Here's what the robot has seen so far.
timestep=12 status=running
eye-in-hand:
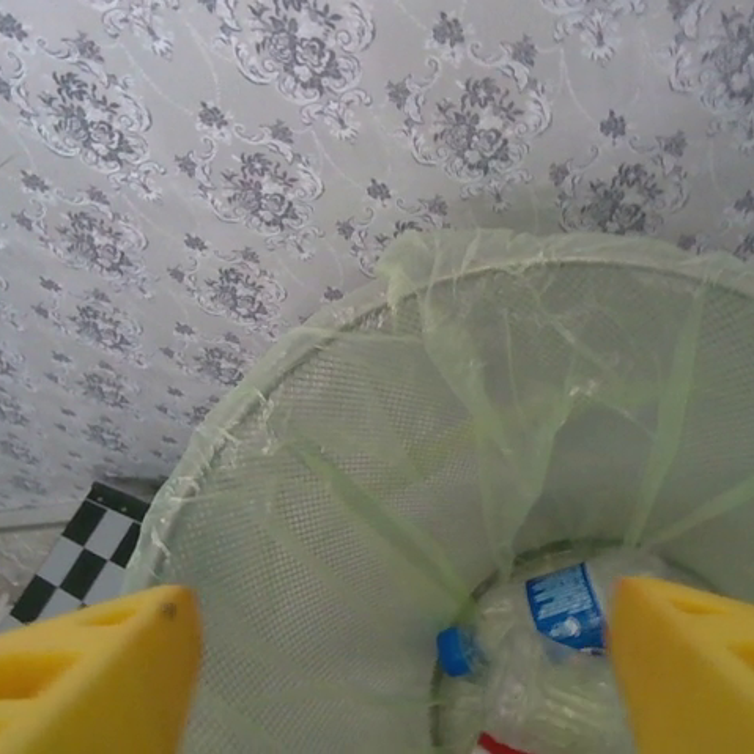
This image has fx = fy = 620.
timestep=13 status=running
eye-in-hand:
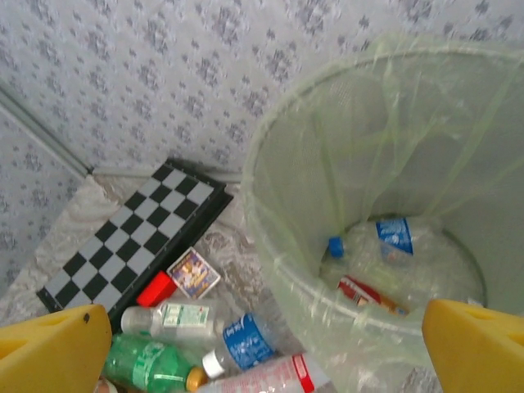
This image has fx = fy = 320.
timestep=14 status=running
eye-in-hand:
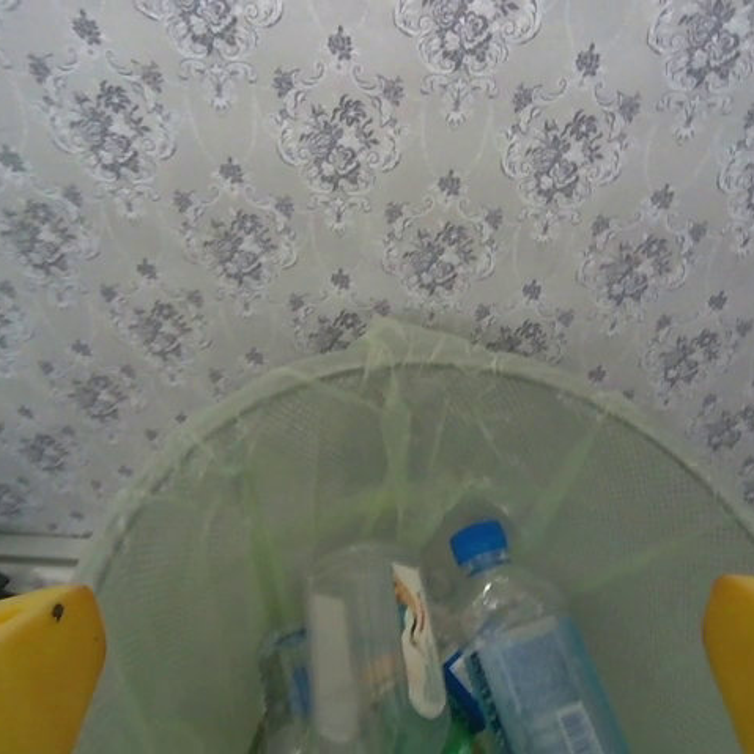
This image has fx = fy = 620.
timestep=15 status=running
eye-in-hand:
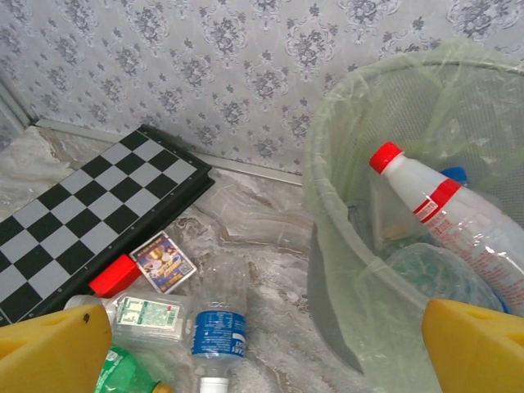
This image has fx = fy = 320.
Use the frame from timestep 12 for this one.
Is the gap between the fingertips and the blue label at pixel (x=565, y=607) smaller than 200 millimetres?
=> nope
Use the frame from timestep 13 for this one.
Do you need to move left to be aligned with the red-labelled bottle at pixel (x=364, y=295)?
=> nope
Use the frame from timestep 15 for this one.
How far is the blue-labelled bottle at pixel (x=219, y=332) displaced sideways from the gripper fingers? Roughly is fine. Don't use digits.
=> left by fifty millimetres
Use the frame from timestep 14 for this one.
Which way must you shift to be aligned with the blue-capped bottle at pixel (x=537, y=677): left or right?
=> right
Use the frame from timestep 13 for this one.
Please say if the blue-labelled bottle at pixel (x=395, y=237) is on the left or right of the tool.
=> right
